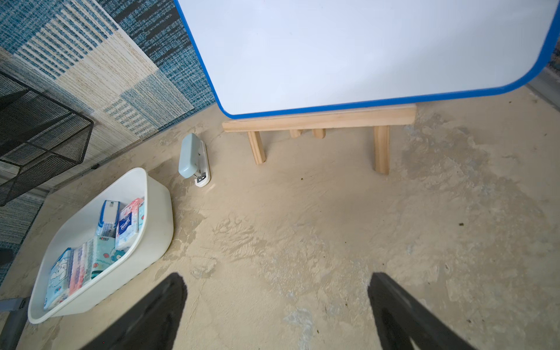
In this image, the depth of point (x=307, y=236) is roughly 9.8 inches.
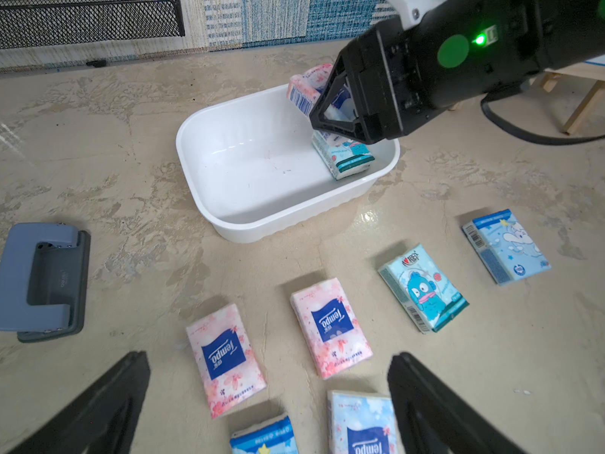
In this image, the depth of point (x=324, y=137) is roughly 13.4 inches.
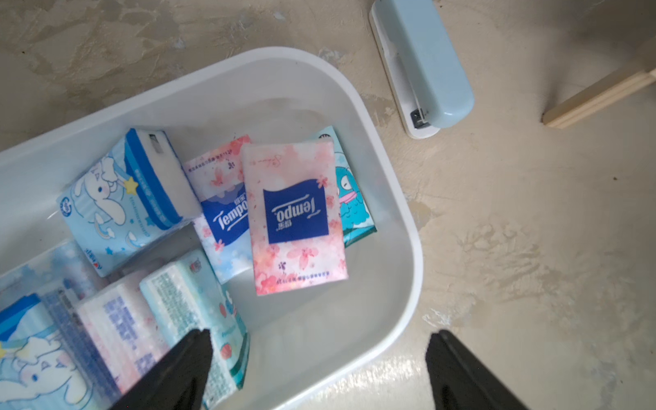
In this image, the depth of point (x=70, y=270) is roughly 6.0 inches.
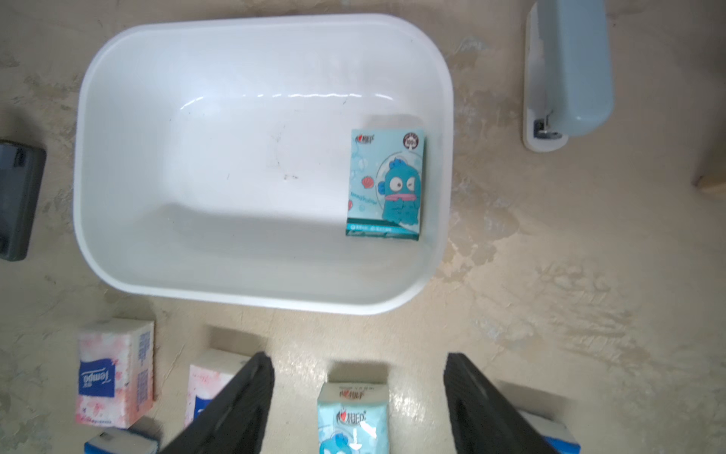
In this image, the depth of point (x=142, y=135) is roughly 8.4 inches.
